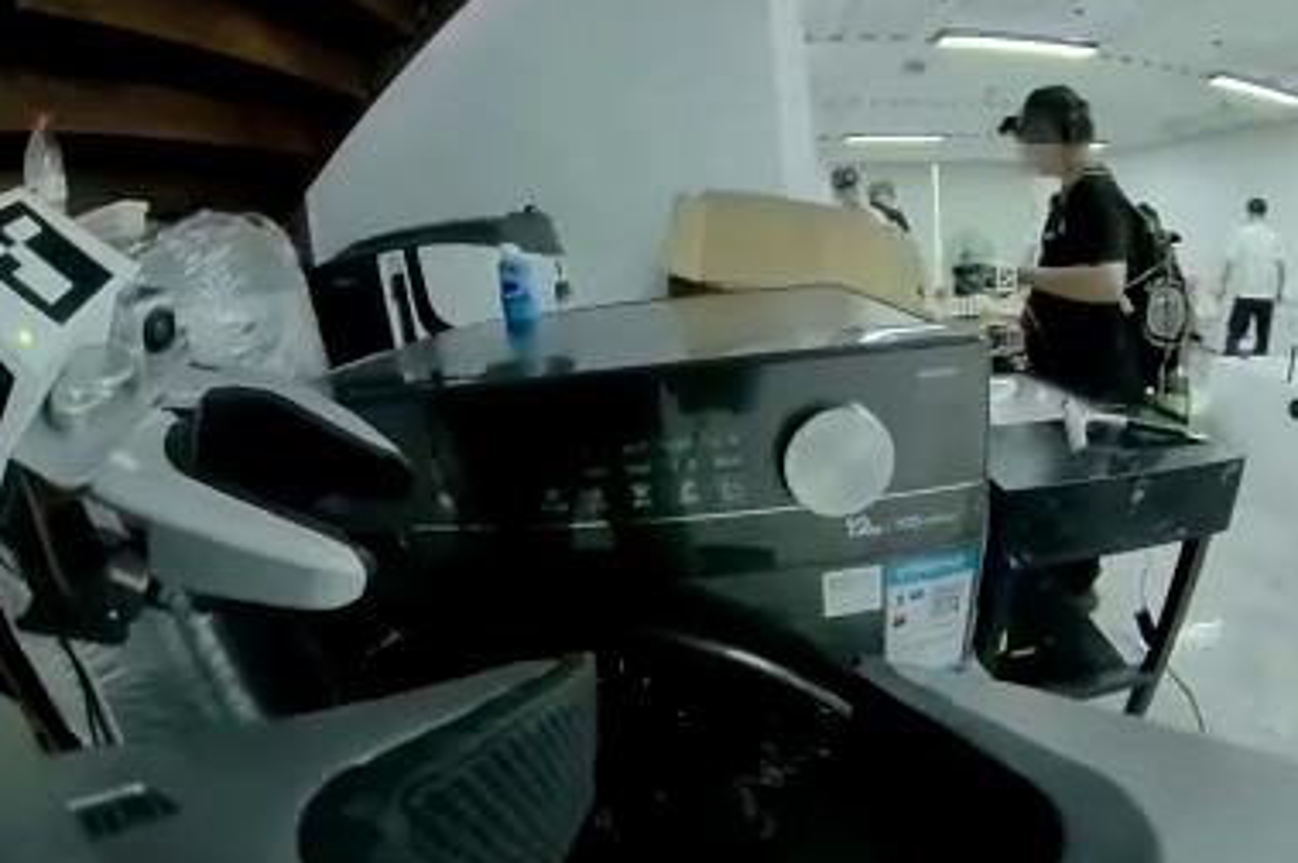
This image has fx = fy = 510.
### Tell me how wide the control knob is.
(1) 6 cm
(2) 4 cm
1

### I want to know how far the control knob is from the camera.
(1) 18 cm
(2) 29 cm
2

